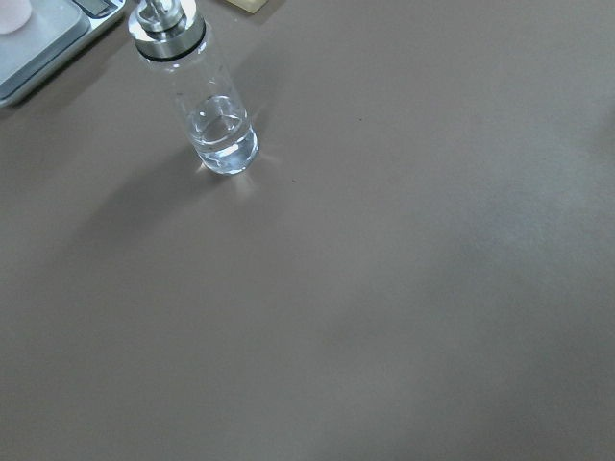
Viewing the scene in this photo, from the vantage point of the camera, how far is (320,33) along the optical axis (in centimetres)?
50.4

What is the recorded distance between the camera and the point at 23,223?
0.455 m

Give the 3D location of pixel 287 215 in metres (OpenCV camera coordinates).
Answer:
(-0.020, -0.013, 0.421)

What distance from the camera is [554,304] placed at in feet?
1.182

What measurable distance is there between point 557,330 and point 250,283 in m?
0.257

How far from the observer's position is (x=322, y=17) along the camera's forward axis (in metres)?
0.512

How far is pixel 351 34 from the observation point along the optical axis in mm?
498

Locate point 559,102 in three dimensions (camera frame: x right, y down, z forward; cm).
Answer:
(24.4, -12.4, 43.2)

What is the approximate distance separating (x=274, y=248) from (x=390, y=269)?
10.7 centimetres

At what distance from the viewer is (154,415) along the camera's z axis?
1.200ft

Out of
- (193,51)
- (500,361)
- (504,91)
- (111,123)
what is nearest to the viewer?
(193,51)

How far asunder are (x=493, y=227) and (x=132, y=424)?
1.147 feet

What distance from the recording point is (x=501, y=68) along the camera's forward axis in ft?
1.493

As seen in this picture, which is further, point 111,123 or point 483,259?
point 111,123

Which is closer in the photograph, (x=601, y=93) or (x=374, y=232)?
(x=374, y=232)

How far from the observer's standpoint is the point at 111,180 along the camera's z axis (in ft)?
1.515

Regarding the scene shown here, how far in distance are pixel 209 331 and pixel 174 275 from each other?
0.065 metres

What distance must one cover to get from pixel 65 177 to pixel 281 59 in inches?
10.44

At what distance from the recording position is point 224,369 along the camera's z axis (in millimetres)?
373

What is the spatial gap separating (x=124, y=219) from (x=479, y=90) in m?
0.378

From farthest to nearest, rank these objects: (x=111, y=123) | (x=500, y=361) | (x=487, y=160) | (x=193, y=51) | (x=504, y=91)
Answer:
(x=111, y=123) > (x=504, y=91) > (x=487, y=160) > (x=500, y=361) > (x=193, y=51)

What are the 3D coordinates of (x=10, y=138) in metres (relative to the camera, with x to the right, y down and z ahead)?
(-0.338, -0.102, 0.501)
